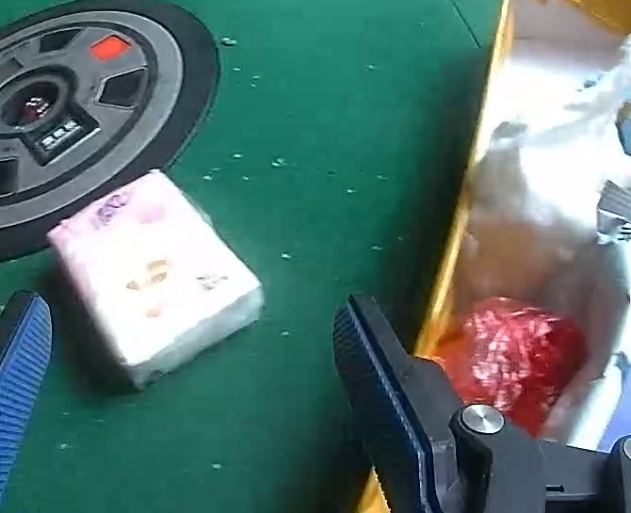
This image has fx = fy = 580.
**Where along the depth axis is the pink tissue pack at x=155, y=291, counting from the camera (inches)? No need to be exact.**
8 in

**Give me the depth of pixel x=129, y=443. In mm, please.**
190 mm

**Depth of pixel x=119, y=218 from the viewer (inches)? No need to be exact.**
9 in

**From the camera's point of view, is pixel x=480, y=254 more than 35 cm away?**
no

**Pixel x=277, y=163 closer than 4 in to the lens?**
no

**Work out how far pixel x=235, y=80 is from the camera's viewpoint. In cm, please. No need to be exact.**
29 cm

